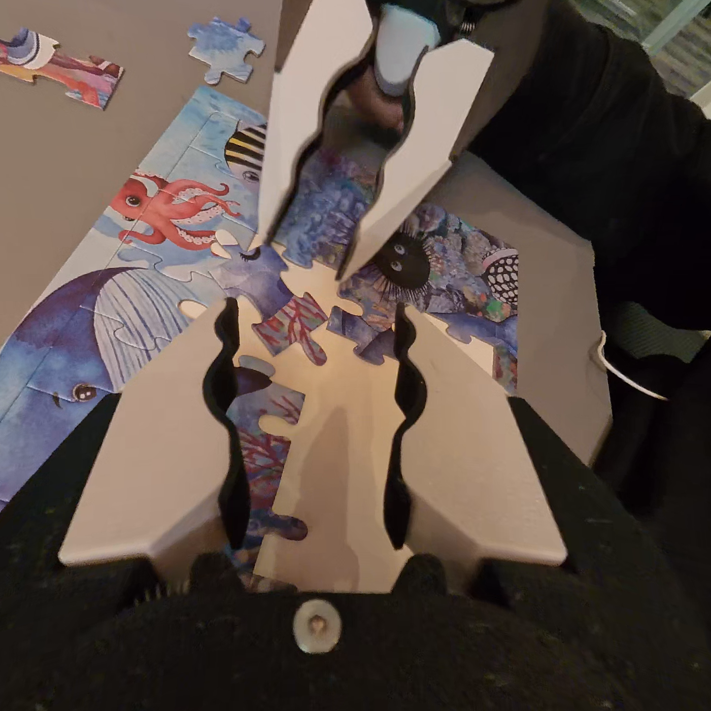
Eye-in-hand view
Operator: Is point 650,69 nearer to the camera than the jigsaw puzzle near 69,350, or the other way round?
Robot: the jigsaw puzzle near 69,350
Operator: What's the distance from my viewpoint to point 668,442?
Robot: 215 mm
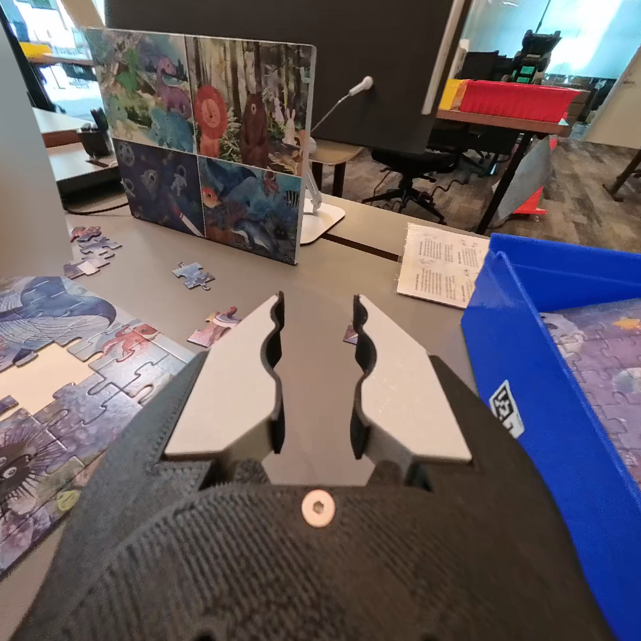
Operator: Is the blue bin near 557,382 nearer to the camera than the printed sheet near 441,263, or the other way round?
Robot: the blue bin
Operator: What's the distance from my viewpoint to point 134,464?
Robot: 60 mm
